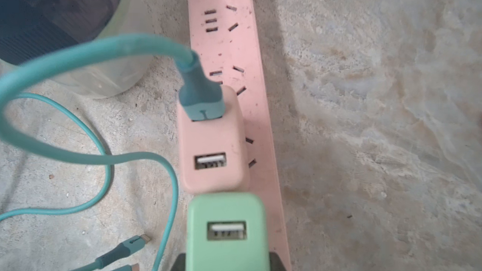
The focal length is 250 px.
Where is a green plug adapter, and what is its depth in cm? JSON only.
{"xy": [227, 247], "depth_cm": 7.6}
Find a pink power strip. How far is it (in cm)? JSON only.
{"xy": [225, 39], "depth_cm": 16.7}
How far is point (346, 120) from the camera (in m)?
0.175
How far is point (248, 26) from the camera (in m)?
0.167
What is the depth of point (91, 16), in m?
0.129
